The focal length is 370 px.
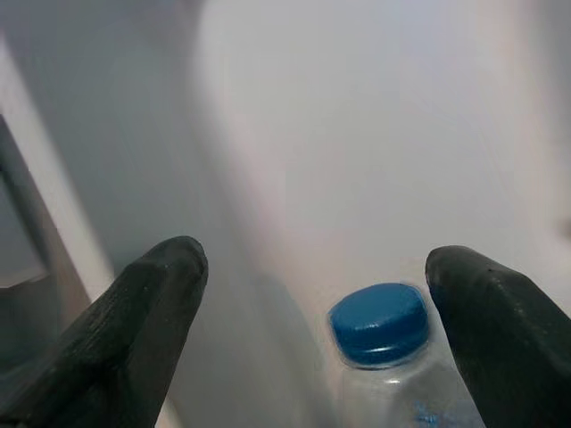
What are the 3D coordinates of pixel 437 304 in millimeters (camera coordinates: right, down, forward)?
(39, 24, 94)

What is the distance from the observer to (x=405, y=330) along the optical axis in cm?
9.5

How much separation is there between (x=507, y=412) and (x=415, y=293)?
36 mm

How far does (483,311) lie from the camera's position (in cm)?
7.3

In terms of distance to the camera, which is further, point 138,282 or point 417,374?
point 417,374

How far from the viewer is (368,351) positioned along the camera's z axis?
95mm

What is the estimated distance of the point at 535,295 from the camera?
68 mm

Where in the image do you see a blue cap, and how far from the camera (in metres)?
(380,323), 0.096 metres

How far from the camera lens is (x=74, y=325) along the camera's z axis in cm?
6.4

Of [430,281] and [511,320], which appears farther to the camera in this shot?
[430,281]

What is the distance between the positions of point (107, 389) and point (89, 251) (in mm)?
43

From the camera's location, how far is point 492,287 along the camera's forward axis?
0.072 m

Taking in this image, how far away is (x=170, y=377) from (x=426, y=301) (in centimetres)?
7.8

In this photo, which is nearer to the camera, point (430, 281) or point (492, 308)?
point (492, 308)

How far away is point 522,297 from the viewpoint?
6.7 cm

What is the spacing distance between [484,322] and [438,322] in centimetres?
2.6

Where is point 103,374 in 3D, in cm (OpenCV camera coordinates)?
(-2.9, 2.5, 5.6)

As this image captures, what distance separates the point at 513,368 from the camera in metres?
0.066
